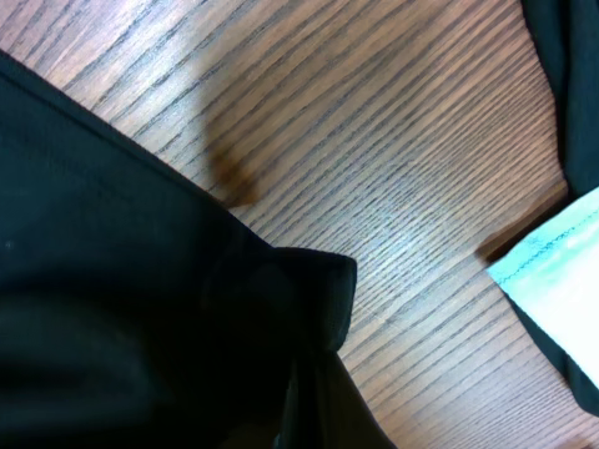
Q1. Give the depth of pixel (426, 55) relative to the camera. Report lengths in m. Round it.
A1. 0.15 metres.

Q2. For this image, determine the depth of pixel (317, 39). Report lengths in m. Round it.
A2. 0.14 metres.

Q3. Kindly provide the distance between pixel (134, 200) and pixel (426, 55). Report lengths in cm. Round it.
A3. 12 centimetres.

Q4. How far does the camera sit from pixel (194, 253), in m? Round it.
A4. 0.17 metres.

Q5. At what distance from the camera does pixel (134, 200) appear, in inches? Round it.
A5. 6 inches.

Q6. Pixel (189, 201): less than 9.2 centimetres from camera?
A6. No.

